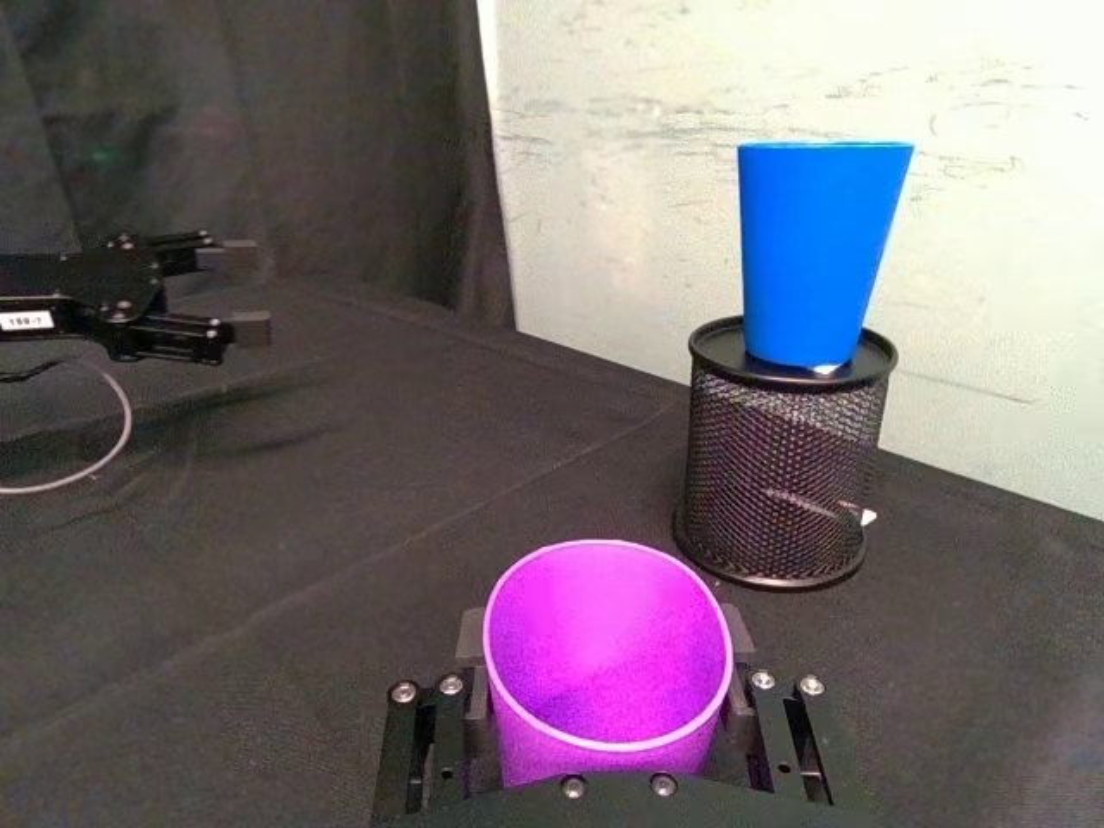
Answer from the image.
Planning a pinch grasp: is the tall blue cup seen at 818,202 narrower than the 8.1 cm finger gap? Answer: yes
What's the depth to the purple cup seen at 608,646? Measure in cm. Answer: 16.7 cm, roughly.
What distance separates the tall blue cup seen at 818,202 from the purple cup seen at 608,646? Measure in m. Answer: Best guess: 0.168 m.
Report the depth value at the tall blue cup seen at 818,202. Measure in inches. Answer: About 9.3 in from the camera.
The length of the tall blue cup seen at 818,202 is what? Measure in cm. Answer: My estimate is 8.2 cm.
